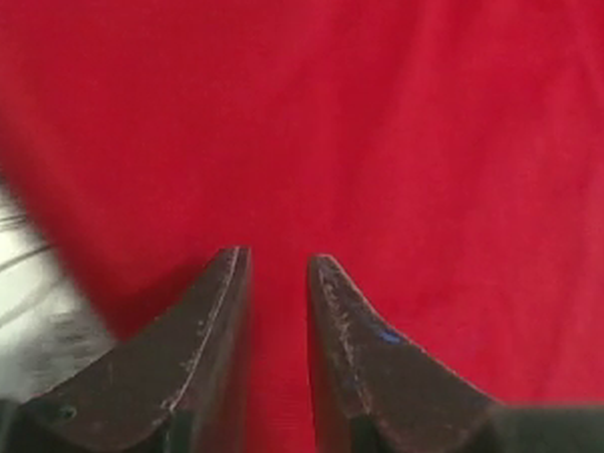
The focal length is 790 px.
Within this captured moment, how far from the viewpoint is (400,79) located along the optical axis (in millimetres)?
221

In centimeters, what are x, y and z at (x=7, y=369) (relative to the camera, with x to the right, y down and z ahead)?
(-4.5, 2.2, 12.1)

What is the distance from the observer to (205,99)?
0.526 ft

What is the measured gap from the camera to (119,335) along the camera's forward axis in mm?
138

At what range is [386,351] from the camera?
0.313ft

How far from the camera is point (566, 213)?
11.86 inches

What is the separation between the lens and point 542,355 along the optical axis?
0.266 meters

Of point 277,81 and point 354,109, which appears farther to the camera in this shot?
point 354,109

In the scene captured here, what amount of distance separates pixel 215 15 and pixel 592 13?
9.83 inches

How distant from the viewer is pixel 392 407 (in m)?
0.078

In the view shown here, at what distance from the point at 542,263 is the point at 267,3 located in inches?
5.86

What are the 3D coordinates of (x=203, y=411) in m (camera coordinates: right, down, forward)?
(-0.010, 0.018, 0.077)

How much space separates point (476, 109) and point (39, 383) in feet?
0.573

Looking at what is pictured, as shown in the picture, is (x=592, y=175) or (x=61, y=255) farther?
(x=592, y=175)

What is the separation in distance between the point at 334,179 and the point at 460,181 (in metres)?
0.064

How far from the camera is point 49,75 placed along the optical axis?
132 mm

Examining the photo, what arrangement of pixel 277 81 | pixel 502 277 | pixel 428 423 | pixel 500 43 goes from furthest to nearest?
pixel 500 43 > pixel 502 277 > pixel 277 81 > pixel 428 423

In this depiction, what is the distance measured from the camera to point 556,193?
29.7 cm

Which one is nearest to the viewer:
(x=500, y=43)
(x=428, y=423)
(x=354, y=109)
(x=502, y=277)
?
(x=428, y=423)

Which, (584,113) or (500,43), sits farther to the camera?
(584,113)

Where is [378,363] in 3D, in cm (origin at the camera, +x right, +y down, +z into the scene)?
(0.9, 1.6, 9.1)

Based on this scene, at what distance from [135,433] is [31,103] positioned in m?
0.077

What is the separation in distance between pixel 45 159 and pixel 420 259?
0.116m
